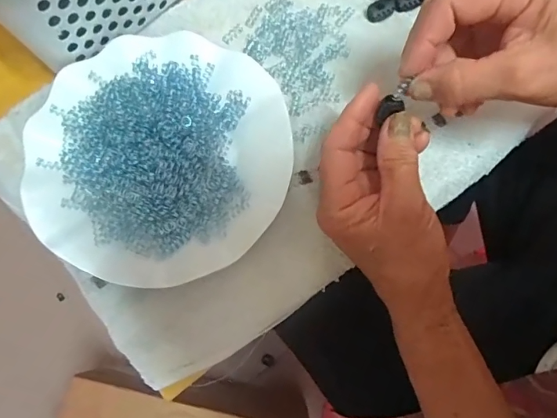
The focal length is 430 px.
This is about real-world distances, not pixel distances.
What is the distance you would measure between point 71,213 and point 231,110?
135 millimetres

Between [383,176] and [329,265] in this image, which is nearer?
[383,176]

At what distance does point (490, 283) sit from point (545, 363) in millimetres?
116

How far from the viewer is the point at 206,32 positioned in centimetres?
35.5

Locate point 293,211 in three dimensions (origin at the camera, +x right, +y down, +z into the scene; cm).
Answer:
(1.1, 0.1, 31.2)

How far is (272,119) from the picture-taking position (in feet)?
1.040

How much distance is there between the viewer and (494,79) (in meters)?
0.229

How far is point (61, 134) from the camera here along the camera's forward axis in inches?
12.33

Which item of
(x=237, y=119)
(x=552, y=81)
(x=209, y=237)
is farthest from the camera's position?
(x=237, y=119)

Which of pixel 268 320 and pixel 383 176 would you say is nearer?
pixel 383 176

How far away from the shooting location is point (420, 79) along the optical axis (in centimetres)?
25.7

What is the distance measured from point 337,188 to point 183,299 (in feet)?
0.429

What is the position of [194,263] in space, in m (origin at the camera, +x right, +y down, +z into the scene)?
(-0.056, 0.036, 0.290)

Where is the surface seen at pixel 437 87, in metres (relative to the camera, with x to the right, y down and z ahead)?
(0.093, -0.071, 0.254)

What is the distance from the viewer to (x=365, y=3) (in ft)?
1.184

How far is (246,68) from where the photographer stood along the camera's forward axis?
0.322 meters

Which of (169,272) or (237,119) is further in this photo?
(237,119)

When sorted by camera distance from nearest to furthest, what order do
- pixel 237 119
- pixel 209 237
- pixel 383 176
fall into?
pixel 383 176 < pixel 209 237 < pixel 237 119

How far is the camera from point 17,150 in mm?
319

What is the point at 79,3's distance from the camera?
286 millimetres

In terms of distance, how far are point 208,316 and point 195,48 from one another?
0.197 metres

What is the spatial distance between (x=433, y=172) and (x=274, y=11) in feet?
0.595

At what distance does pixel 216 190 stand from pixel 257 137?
0.050 m
